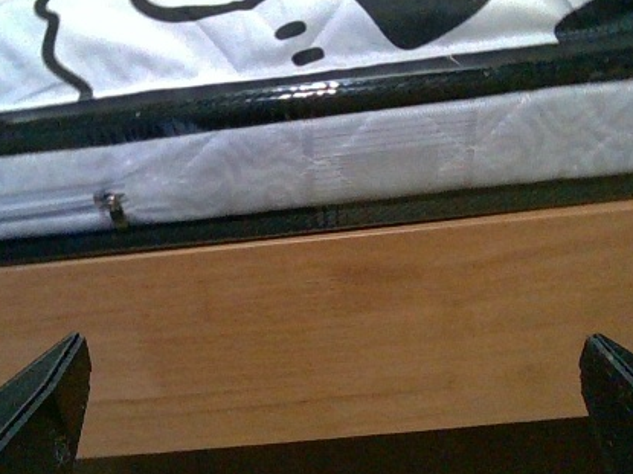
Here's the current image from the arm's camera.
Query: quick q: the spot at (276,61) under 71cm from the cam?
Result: Yes.
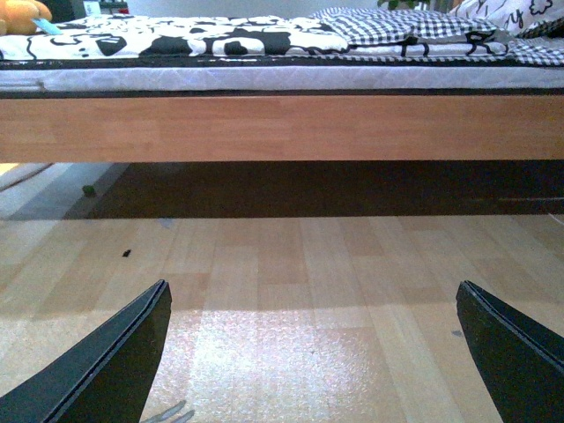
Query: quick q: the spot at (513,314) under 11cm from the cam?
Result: Yes.
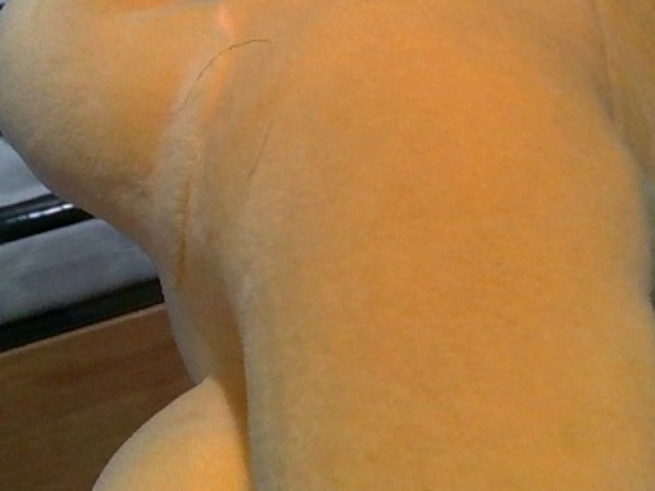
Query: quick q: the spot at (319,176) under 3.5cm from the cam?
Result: No.
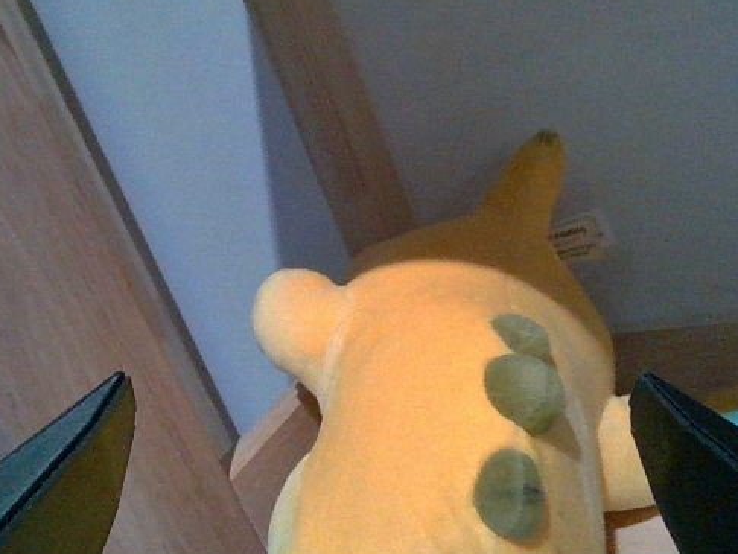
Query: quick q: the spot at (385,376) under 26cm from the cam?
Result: Yes.
